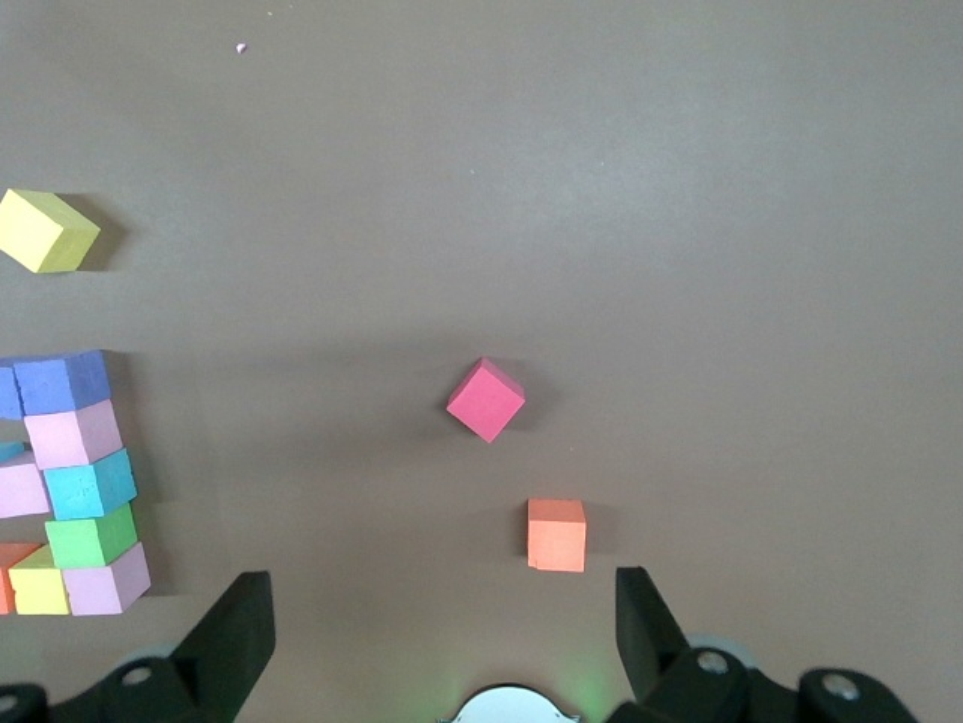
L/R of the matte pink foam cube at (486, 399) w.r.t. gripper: Right.
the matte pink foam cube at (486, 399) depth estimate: 61 centimetres.
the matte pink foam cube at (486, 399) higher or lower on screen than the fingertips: Higher.
